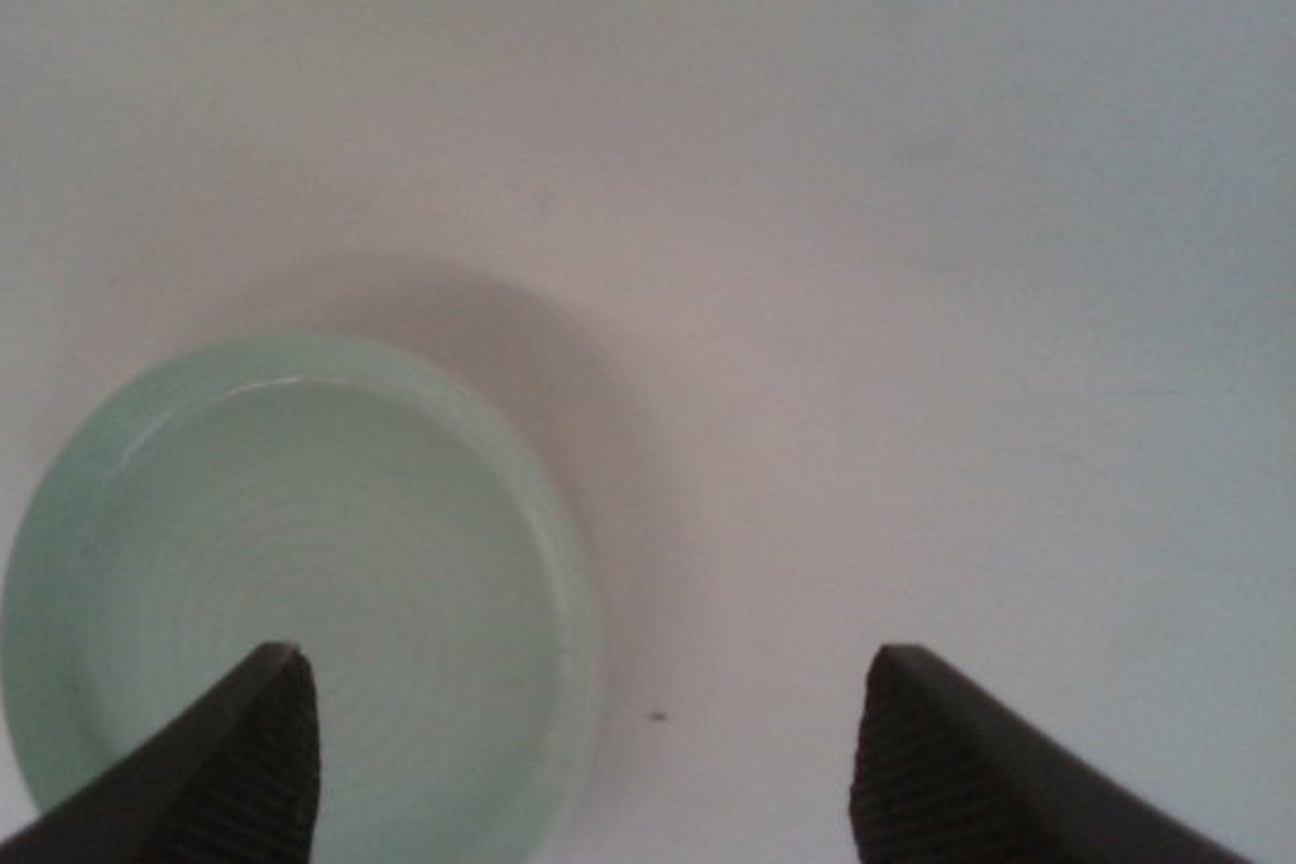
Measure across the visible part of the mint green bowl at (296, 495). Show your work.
Actual size ≈ 17.8 cm
Edge pixels: (16, 539), (599, 650)
Apparent size = √((599 − 16)² + (650 − 539)²) = 593 px
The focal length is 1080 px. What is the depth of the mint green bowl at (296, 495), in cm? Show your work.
Distance from the camera = focal length × actual size / apparent size = 1080 × 17.8 / 593 = 32.4 cm
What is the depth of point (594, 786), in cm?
30.6
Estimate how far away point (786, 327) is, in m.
0.299
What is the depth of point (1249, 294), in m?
0.271
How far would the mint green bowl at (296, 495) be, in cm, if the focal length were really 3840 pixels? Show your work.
Distance from the camera = focal length × actual size / apparent size = 3840 × 17.8 / 593 = 115.3 cm
